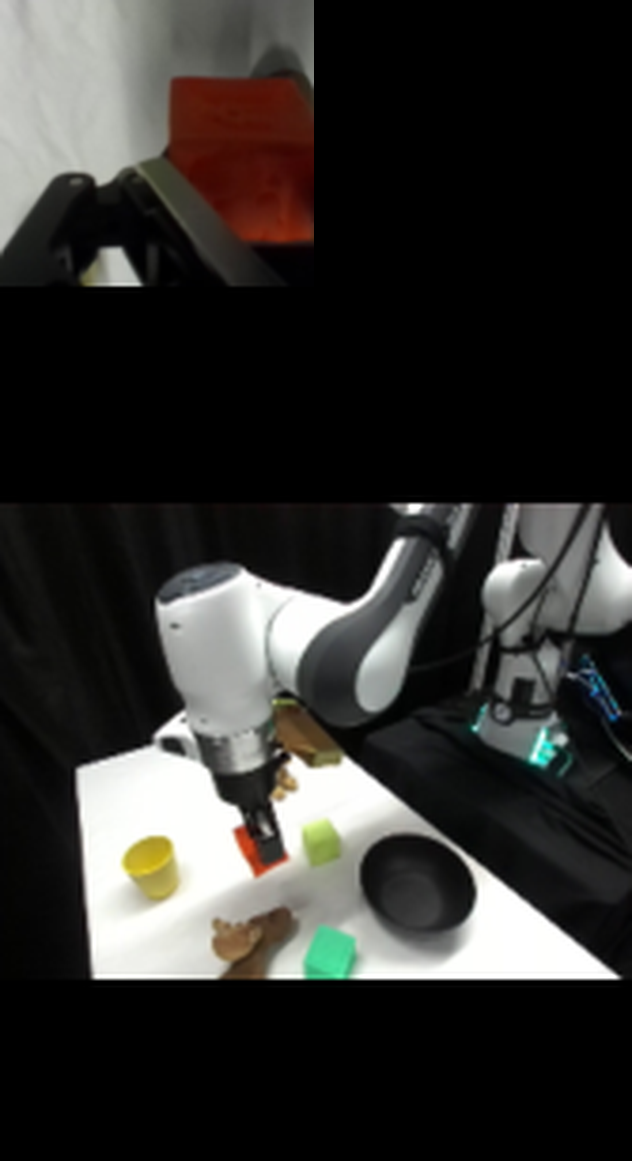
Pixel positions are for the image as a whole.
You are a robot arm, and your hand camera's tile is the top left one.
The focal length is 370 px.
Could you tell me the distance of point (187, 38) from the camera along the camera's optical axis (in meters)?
0.265

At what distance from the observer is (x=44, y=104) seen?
29.3 cm

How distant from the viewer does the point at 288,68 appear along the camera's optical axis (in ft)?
0.887

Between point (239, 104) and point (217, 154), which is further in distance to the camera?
point (239, 104)

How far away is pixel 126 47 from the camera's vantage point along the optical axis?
0.888 ft

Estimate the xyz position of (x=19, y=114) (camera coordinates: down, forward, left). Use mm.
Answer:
(-35, 298, 111)

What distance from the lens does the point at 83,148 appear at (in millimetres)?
307

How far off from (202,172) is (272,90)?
54 millimetres

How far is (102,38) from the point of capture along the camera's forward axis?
0.269 m

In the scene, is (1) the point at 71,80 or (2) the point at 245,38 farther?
(1) the point at 71,80

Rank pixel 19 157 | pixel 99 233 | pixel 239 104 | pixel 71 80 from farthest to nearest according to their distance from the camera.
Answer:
1. pixel 19 157
2. pixel 71 80
3. pixel 239 104
4. pixel 99 233

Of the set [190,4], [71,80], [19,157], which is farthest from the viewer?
[19,157]

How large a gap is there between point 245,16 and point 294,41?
0.041 metres

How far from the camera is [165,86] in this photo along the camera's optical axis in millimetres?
282

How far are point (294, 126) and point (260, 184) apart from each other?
24 millimetres

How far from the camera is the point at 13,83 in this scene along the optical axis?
0.943ft

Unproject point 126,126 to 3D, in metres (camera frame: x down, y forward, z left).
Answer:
(-0.025, 0.297, 0.025)

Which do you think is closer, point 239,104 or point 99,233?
point 99,233

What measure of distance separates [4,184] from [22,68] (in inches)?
4.13

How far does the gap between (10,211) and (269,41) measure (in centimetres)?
26.1

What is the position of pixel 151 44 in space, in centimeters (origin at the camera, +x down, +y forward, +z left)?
(-8.5, 26.9, 0.5)

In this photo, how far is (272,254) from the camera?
0.289 feet

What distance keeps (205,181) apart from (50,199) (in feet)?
0.167
